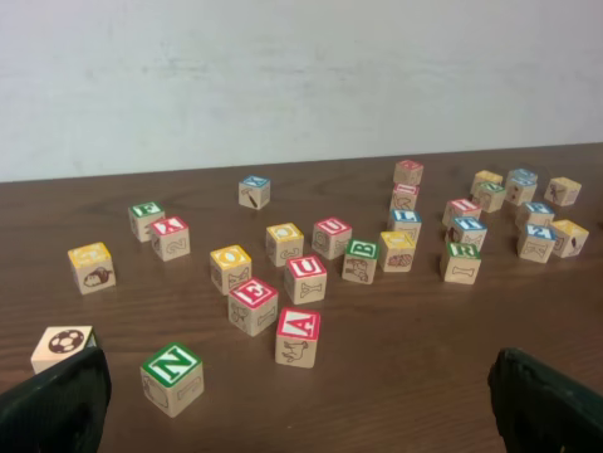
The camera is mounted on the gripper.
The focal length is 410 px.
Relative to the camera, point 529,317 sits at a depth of 14.8 inches.
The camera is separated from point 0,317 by 12.9 inches.
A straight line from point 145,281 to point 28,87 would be 12.3 inches long.
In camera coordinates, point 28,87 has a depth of 19.4 inches.
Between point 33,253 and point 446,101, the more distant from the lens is point 446,101.
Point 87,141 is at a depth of 21.5 inches.
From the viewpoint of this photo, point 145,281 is 14.9 inches away.
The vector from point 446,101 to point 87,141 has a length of 22.4 inches.
